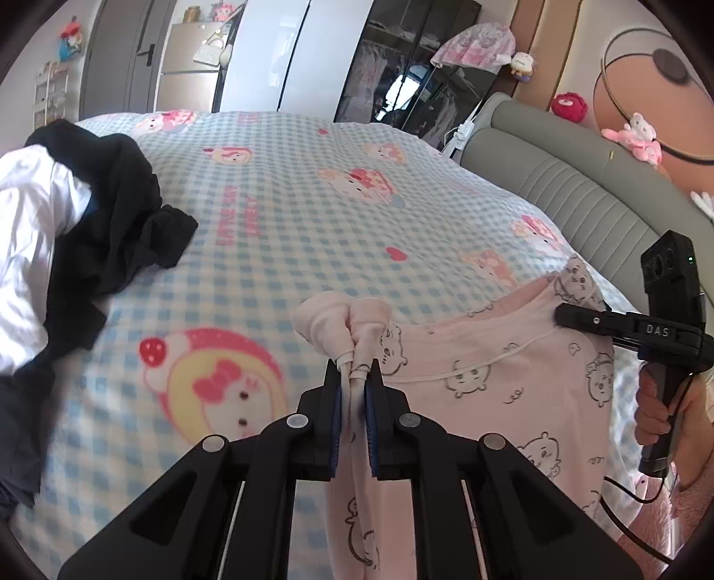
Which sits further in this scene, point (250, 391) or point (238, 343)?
point (238, 343)

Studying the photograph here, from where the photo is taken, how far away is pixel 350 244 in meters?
0.42

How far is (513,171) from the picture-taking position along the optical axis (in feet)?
3.12

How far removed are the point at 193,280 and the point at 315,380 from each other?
176 mm

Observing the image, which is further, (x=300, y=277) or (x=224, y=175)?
(x=224, y=175)

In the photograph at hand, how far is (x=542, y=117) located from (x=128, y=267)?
58.44 inches

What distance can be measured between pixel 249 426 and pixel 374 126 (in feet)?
3.52

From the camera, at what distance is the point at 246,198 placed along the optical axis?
437mm

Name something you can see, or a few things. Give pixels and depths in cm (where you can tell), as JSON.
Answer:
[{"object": "checked bedspread", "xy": [312, 232], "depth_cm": 41.6}, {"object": "pink printed garment", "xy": [512, 379]}]

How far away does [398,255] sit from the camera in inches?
16.77

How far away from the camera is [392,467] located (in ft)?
0.21

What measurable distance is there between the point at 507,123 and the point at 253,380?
149.5 cm

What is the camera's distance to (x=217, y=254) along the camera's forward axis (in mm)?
318

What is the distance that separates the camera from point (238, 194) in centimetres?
44.0

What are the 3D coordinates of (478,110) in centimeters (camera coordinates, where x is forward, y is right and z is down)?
(114.7, 71.2, -102.6)

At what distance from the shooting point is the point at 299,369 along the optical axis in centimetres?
23.1

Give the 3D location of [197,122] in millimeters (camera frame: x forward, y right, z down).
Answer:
(636, -478, -540)

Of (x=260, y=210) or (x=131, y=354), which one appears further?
(x=260, y=210)
